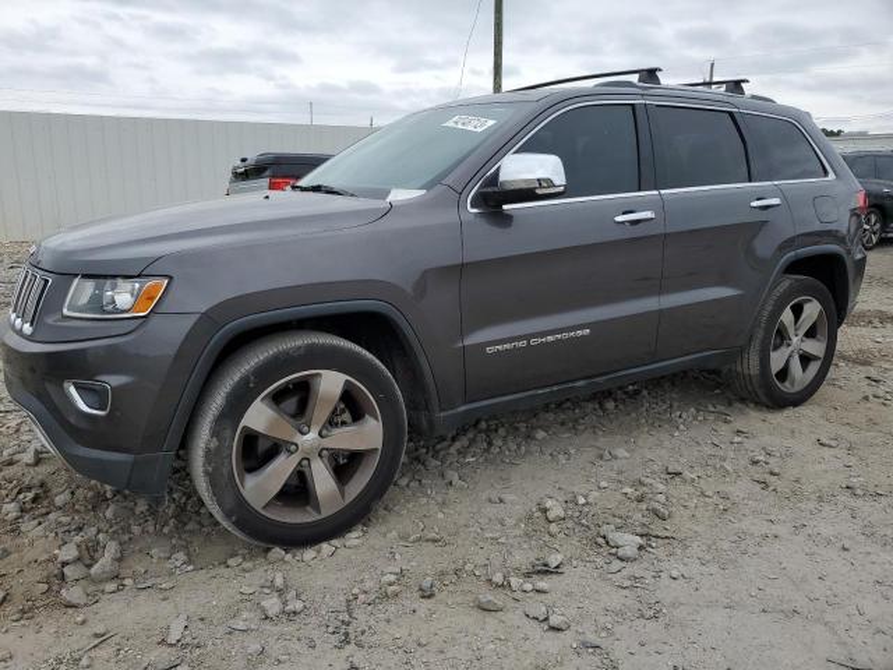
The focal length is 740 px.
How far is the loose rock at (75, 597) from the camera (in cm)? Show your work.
Edge pixels: (59, 596), (88, 596)
Real size: about 9.9 cm
Apparent size = 88 - 59 = 29 px
Distance from the camera = focal length * real size / apparent size = 740 * 9.9 / 29 = 252.6 cm
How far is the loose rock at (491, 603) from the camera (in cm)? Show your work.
Edge pixels: (475, 601), (504, 606)
Real size: about 10.2 cm
Apparent size = sqrt((504 - 475)^2 + (606 - 601)^2) = 29 px
Distance from the camera = focal length * real size / apparent size = 740 * 10.2 / 29 = 260.3 cm
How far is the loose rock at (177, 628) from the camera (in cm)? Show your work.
Edge pixels: (182, 614), (172, 645)
Real size: about 10.5 cm
Apparent size = sqrt((182 - 172)^2 + (645 - 614)^2) = 33 px
Distance from the camera = focal length * real size / apparent size = 740 * 10.5 / 33 = 235.5 cm
